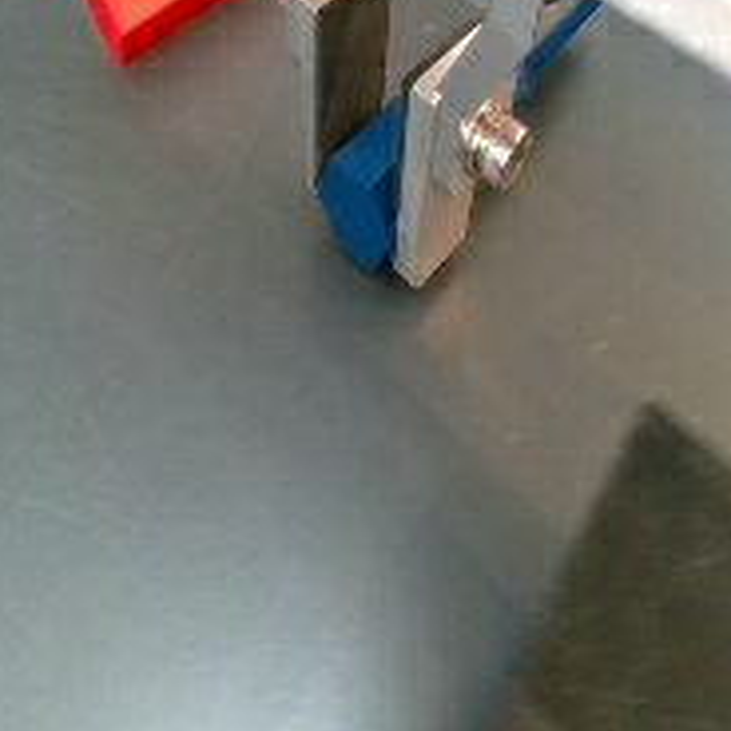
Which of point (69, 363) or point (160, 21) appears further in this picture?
point (160, 21)

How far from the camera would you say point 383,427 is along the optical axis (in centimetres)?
13.3

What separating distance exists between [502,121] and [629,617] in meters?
0.07

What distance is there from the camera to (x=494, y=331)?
0.14 metres

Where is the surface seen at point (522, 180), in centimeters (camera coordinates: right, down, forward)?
(4.1, -3.7, 16.4)

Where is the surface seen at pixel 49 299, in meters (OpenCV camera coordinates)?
(-0.078, -0.012, 0.150)

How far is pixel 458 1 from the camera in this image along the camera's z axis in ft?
0.66

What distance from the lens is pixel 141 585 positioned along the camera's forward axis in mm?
119

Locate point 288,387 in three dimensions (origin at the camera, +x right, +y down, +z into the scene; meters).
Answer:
(-0.017, 0.004, 0.138)

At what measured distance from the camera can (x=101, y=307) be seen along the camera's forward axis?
149mm

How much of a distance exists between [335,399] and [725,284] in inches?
3.70

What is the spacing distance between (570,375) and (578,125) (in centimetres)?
6.5

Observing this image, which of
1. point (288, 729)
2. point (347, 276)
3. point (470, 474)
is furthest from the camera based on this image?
point (347, 276)

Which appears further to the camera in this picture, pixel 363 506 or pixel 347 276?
pixel 347 276

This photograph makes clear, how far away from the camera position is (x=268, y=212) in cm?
16.2

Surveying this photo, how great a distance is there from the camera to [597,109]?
176 millimetres

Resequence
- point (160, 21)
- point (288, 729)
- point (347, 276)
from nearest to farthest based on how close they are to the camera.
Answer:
point (288, 729)
point (347, 276)
point (160, 21)

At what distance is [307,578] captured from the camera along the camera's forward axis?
119 mm

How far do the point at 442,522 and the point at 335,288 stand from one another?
0.166ft

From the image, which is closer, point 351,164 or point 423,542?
point 423,542

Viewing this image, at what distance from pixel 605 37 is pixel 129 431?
164mm

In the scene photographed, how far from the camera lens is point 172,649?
0.372 feet

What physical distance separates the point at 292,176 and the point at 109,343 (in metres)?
0.06
